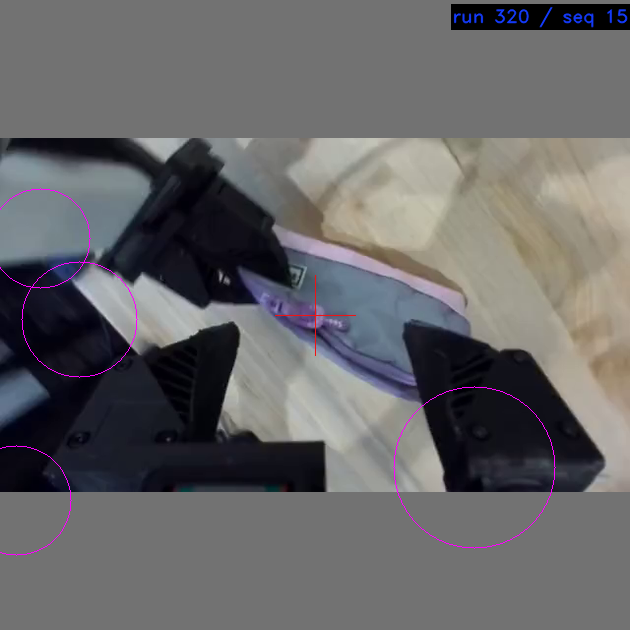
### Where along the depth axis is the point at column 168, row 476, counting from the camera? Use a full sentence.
The distance between the lens and the point at column 168, row 476 is 92 mm.

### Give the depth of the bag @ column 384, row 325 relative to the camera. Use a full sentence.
In this image, the depth of the bag @ column 384, row 325 is roughly 283 mm.

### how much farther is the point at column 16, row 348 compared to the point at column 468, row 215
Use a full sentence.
The distance from the camera to the point at column 16, row 348 exceeds that to the point at column 468, row 215 by 919 mm.

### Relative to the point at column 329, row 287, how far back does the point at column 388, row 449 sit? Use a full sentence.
The range offset of the point at column 388, row 449 beyond the point at column 329, row 287 is 126 mm.

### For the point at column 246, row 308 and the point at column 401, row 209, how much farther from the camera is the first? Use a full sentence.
The point at column 246, row 308 sits deeper in the scene than the point at column 401, row 209, by 95 mm.

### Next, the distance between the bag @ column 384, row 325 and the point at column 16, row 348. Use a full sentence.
The actual distance between the bag @ column 384, row 325 and the point at column 16, row 348 is close to 1429 mm.

